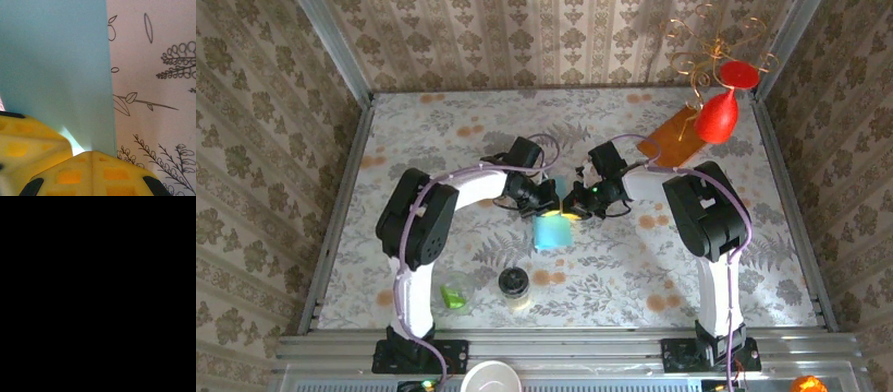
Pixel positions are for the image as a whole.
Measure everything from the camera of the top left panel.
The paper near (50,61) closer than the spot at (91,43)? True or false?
False
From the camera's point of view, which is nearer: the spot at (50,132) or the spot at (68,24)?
The nearer one is the spot at (68,24).
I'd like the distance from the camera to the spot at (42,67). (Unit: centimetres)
9.8 cm or so.
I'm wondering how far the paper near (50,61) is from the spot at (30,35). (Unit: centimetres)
Close to 2.1 cm.
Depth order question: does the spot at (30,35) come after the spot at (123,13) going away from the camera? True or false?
True
